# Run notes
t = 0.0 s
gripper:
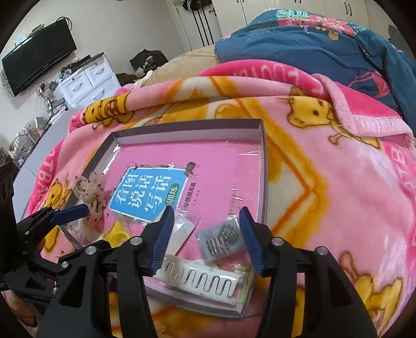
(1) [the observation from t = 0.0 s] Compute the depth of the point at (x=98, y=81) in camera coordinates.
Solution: I'd estimate 101.2 centimetres.
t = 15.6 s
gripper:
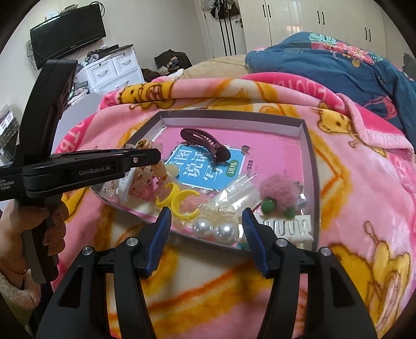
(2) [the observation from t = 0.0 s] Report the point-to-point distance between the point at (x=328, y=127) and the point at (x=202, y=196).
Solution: 23.0 centimetres or so.
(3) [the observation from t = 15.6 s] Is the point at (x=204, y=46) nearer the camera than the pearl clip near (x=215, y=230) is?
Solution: No.
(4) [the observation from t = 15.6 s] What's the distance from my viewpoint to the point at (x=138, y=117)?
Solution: Estimated at 42.3 centimetres.
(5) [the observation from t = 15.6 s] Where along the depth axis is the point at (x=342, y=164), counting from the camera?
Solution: I'd estimate 19.1 centimetres.
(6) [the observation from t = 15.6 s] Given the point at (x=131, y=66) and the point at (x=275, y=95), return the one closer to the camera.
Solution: Should be the point at (x=275, y=95).
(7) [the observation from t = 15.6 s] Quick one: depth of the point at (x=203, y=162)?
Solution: Estimated at 24.6 centimetres.
